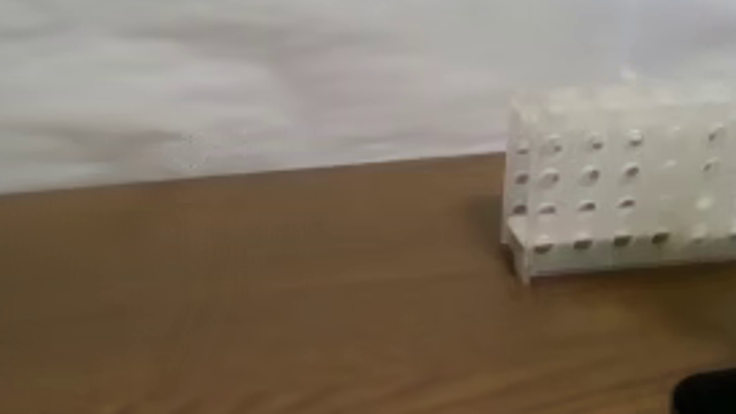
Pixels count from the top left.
dist the rack at 656,185 to the point at 55,353 = 33.1 cm
the rack at 656,185 distance to camera = 48.4 cm
the point at 496,261 distance from lens = 51.6 cm
